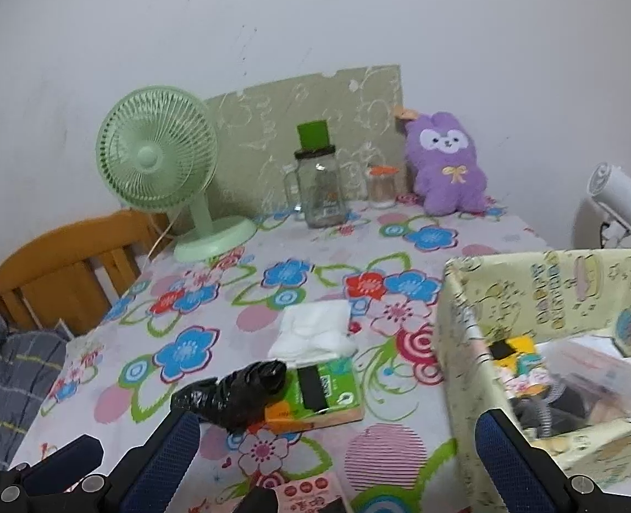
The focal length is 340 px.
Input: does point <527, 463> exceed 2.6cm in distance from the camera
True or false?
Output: True.
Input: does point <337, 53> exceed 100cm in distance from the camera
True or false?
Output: False.
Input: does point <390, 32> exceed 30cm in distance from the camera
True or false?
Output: True.
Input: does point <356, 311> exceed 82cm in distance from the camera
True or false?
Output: False.
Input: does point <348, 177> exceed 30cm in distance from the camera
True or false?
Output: True.
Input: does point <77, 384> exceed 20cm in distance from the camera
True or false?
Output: True.
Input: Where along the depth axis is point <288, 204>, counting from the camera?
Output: 73.5cm.
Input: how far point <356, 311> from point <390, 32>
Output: 56.1cm.
